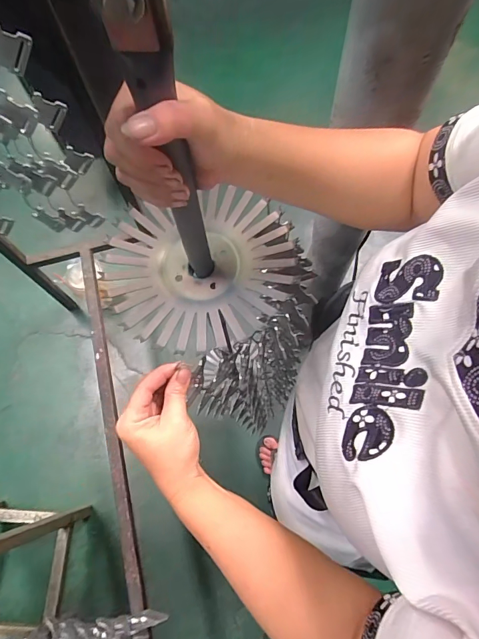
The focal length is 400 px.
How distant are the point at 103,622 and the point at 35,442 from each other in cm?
102.6

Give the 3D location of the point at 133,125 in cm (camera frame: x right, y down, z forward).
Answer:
(-5.8, -10.7, 21.7)

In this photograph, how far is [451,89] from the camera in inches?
17.87

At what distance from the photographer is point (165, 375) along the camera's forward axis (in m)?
0.382

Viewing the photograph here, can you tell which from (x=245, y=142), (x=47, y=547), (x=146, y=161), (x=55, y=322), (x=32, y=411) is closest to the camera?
(x=146, y=161)

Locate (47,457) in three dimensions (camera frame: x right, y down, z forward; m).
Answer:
(-0.624, 0.448, 1.287)

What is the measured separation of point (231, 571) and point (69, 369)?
1.231m

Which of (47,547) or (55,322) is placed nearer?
(47,547)

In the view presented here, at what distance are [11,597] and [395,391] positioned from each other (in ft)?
4.580

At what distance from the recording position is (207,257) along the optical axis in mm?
419

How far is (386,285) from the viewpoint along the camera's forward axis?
11.90 inches

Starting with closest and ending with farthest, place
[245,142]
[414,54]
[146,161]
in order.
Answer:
[146,161]
[245,142]
[414,54]

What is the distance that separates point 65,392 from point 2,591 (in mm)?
585

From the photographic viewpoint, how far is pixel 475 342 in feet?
0.723

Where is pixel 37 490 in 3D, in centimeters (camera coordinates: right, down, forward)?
(-63.5, 53.7, 124.0)

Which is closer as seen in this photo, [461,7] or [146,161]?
[146,161]

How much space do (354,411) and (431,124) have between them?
1.335 ft

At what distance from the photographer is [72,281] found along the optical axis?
1354 millimetres

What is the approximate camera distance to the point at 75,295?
4.754 feet

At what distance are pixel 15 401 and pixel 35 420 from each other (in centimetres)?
10.6

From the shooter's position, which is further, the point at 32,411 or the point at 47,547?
the point at 32,411

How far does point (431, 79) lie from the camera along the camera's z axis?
1.422 ft

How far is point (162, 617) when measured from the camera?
1.380ft
